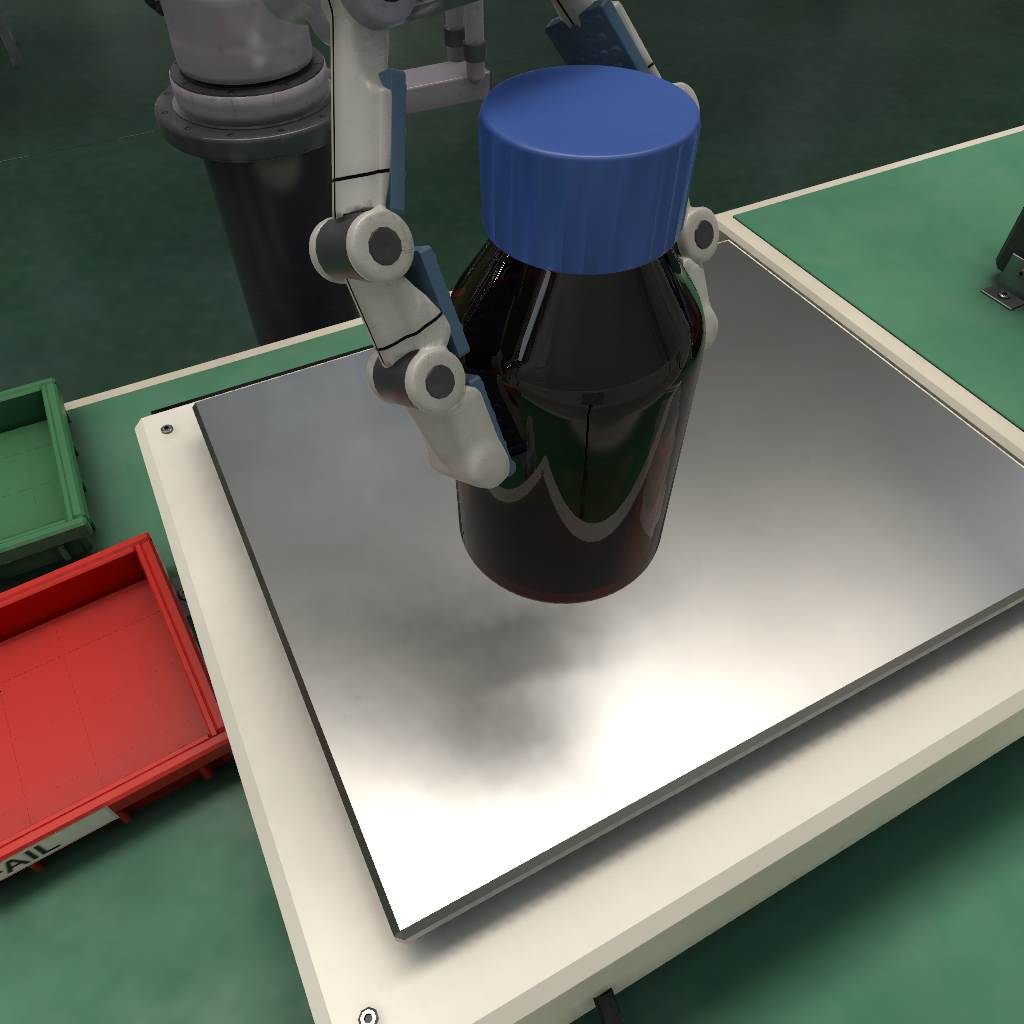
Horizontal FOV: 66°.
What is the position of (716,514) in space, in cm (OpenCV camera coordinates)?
(8.6, 0.1, 32.9)

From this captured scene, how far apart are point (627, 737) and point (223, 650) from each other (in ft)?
0.527

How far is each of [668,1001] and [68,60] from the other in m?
3.788

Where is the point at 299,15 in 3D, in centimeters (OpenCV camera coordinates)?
(-4.6, -10.7, 16.9)

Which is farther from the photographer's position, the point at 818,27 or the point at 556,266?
the point at 818,27

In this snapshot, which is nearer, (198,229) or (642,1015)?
(642,1015)

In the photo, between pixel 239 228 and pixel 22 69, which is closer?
pixel 239 228

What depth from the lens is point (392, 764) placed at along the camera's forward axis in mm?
258

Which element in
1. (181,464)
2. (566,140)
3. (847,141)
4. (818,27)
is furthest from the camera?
(818,27)

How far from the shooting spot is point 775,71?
9.855ft

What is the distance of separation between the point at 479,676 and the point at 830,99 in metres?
3.215

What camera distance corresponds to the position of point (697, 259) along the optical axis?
8.77 inches

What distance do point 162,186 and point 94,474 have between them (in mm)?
2253

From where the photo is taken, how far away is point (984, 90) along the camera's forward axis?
114.13 inches

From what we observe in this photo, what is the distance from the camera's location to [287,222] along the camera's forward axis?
0.715 meters

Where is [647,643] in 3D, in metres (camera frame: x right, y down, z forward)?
(0.050, 0.048, 0.288)

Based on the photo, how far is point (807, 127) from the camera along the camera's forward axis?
269.0 centimetres

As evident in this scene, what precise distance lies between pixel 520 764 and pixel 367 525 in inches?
4.70

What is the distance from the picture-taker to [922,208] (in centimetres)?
76.2

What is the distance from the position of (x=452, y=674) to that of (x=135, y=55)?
3654 mm

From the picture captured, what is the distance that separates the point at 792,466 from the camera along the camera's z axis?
0.347 meters

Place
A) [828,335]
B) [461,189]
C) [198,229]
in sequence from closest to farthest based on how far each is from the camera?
1. [828,335]
2. [198,229]
3. [461,189]

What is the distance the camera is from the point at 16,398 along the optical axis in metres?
0.536
